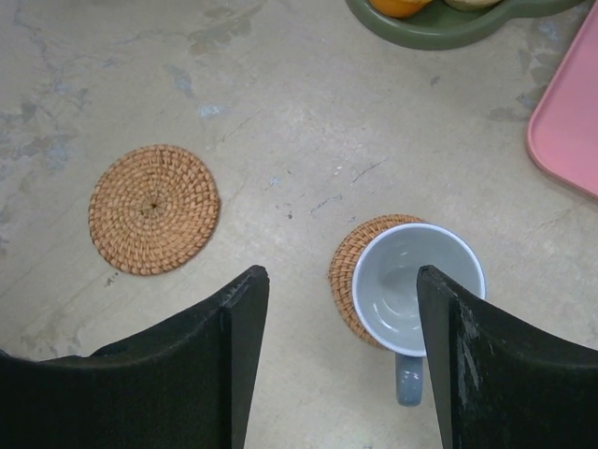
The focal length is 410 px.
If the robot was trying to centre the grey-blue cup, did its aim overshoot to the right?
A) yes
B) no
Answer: B)
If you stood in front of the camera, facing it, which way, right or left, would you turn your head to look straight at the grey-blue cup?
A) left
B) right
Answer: A)
